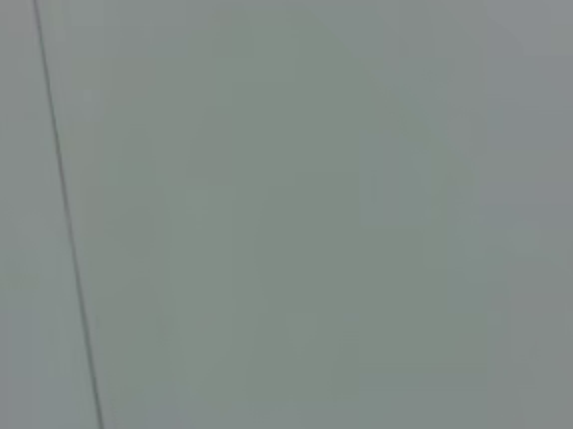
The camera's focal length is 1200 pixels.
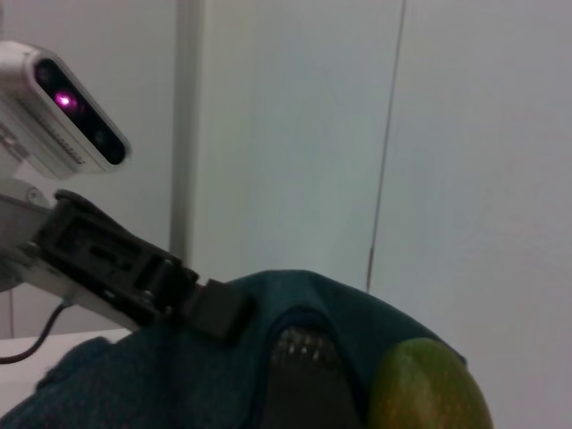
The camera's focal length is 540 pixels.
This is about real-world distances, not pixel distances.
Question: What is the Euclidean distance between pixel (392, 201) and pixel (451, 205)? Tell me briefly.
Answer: My estimate is 7.4 cm.

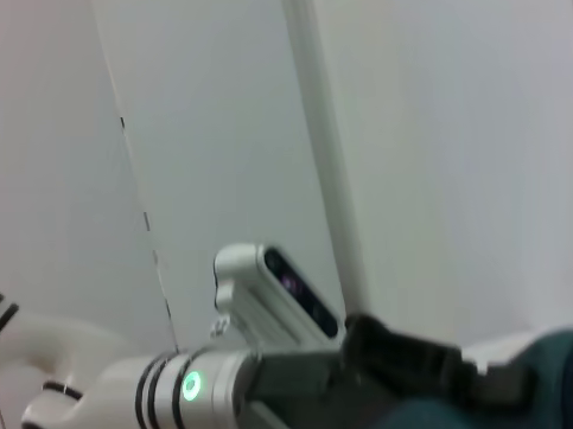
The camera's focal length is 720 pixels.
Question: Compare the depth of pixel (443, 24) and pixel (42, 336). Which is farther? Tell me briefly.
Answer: Pixel (443, 24), it's more distant.

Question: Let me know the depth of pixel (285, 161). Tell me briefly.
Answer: About 138.2 cm.

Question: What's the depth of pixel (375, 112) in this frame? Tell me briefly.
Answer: It's roughly 111.9 cm from the lens.

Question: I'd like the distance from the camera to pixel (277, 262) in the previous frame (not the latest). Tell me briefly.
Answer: About 73.1 cm from the camera.

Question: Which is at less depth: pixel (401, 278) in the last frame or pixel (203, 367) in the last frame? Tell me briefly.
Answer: The nearer one is pixel (203, 367) in the last frame.

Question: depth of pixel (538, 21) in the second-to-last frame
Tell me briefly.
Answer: Estimated at 35.3 cm.

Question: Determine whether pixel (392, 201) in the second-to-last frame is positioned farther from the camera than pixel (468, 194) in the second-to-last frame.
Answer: Yes.

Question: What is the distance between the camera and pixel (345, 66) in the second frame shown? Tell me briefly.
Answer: I'd say 55.1 cm.

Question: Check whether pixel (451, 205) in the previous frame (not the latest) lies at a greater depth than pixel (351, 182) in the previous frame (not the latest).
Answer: No.

